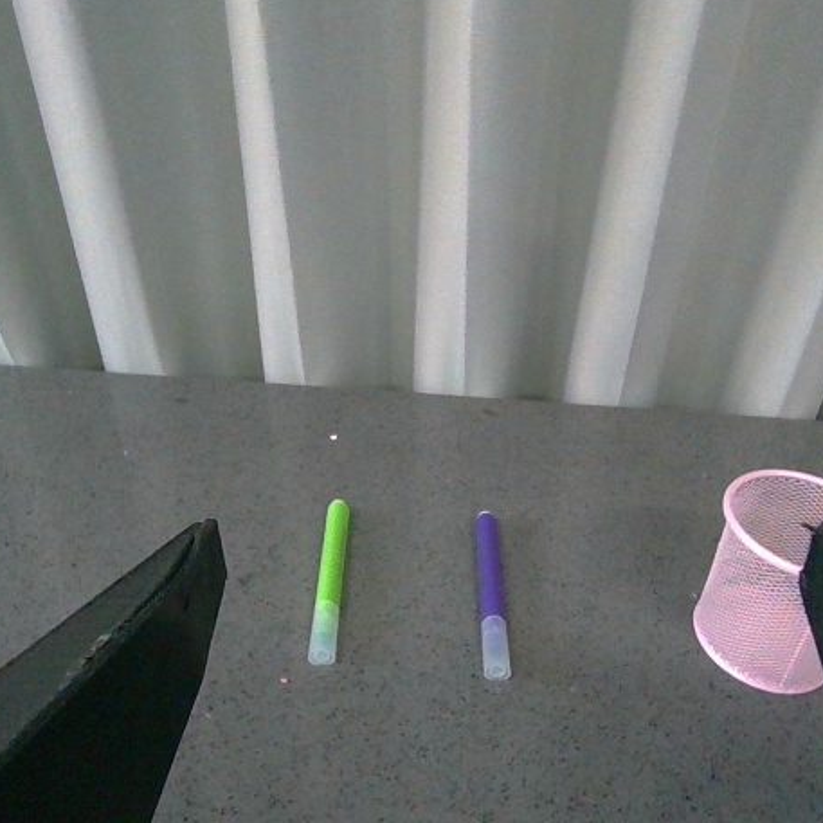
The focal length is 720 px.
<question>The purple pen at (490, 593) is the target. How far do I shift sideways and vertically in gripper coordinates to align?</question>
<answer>Right: 0.023m / down: 0.262m.</answer>
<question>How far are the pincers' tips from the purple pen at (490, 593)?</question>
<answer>0.365m.</answer>
